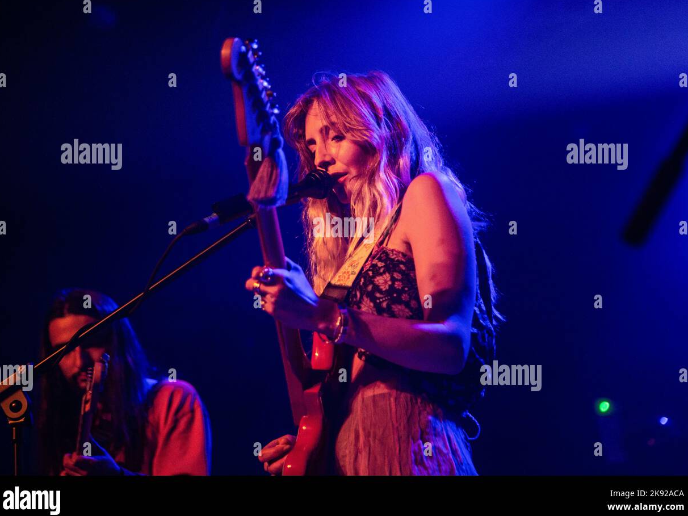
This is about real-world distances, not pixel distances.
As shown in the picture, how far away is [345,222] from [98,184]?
3.47ft

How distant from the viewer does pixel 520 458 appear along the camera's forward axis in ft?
7.66

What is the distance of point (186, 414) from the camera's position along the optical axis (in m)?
2.13

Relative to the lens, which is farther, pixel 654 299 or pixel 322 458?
pixel 654 299

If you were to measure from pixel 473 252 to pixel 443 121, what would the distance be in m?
0.91

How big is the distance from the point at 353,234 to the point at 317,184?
268 millimetres

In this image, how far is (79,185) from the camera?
2349 mm

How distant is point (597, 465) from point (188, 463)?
147cm

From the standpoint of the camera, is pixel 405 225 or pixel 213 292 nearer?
pixel 405 225

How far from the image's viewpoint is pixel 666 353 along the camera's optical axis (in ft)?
7.80

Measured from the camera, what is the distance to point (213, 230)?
240cm

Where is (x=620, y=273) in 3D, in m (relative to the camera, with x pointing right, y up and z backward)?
(1.04, -0.06, -2.36)

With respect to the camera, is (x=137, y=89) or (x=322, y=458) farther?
(x=137, y=89)

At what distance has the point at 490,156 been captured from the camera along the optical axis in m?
2.32

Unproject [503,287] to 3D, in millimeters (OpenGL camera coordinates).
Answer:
(602, -111, -2353)

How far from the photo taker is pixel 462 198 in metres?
1.67

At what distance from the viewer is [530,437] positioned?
2324mm

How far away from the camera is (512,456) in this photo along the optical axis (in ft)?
7.65

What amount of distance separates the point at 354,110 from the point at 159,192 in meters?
0.94

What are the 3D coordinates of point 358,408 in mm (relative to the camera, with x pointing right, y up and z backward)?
(35, -364, -1515)

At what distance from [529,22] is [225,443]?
192 cm
